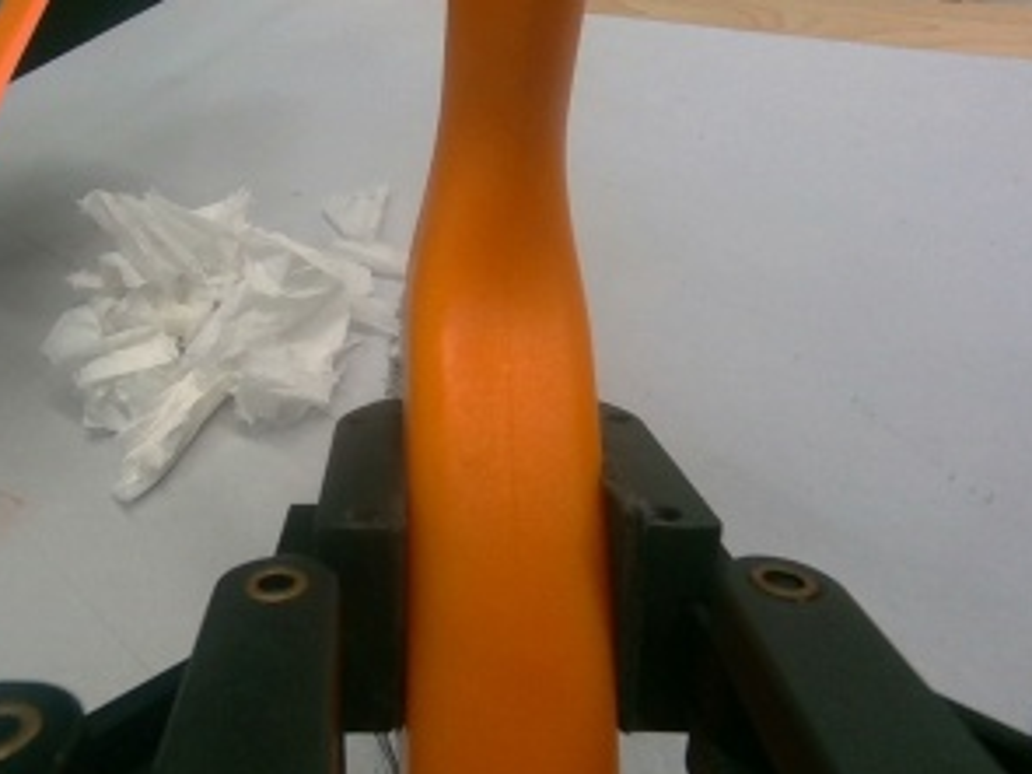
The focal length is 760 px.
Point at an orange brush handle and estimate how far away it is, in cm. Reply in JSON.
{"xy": [512, 702], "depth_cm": 7.5}
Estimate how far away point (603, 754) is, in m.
0.076
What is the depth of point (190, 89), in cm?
46.5
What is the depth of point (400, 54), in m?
0.439
